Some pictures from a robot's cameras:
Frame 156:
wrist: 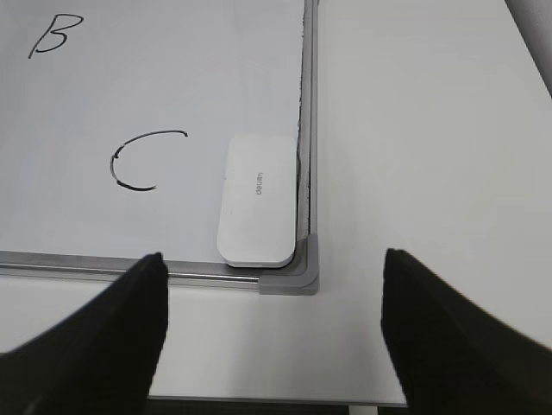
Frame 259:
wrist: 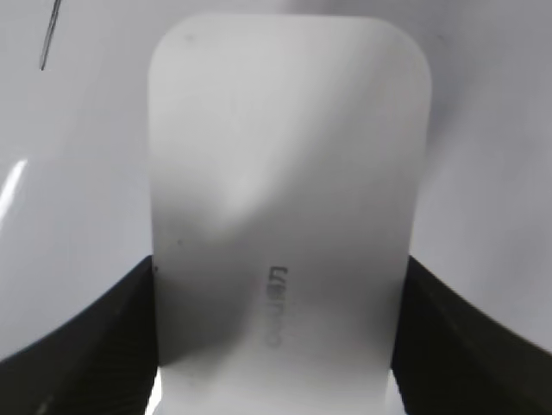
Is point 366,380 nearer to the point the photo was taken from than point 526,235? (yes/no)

Yes

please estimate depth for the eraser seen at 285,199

About 10.0 cm

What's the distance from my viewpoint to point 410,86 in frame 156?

About 47.0 cm

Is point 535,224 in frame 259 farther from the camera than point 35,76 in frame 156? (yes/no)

No

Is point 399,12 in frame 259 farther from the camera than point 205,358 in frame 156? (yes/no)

No

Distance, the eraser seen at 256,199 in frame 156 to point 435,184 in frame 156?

About 17.0 cm

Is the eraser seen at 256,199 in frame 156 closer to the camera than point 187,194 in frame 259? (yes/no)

No

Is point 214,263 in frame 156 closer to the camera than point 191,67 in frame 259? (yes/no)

No

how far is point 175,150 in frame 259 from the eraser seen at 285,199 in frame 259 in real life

About 2.8 cm

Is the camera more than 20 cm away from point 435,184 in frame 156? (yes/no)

Yes

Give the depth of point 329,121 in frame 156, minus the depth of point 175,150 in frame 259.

34.3 cm

